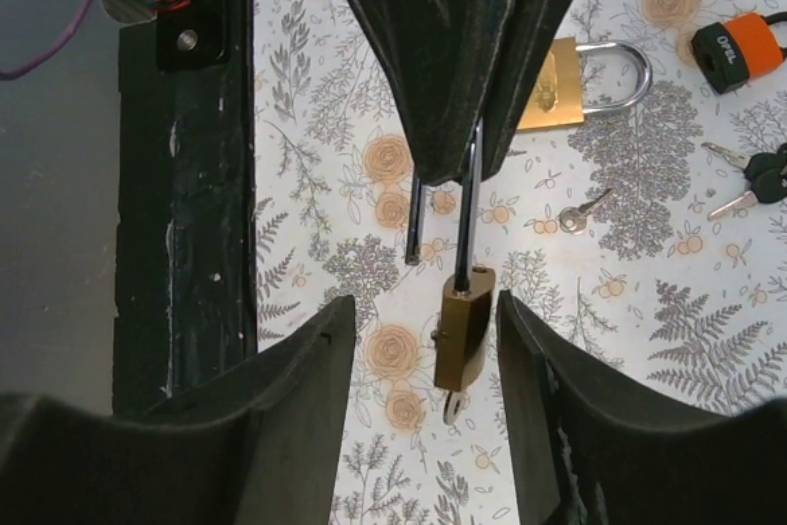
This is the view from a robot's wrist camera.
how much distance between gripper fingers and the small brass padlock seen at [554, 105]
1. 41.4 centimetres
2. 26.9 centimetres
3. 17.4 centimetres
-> 2
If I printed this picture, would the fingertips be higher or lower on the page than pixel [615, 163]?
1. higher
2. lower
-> 2
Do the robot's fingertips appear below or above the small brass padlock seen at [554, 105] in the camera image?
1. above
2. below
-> 2
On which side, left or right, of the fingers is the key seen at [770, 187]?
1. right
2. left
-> 1
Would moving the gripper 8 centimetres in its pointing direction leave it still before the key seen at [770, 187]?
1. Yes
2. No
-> 1
